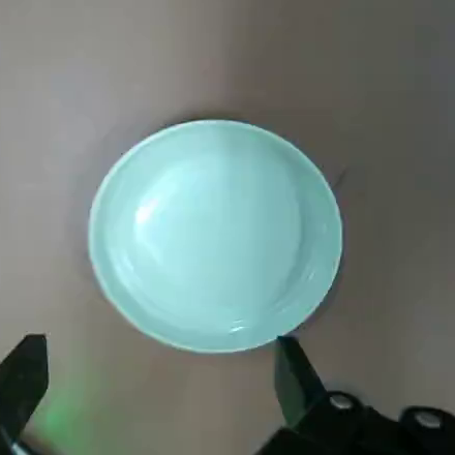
Operator: How far forward, along the gripper's axis, is the green IKEA plate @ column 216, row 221 from the tips of the jaws? [inches]
Robot: 7.0 inches
Operator: Work out how far left or right the green IKEA plate is from the claw. [inches]
Robot: 1.2 inches to the right
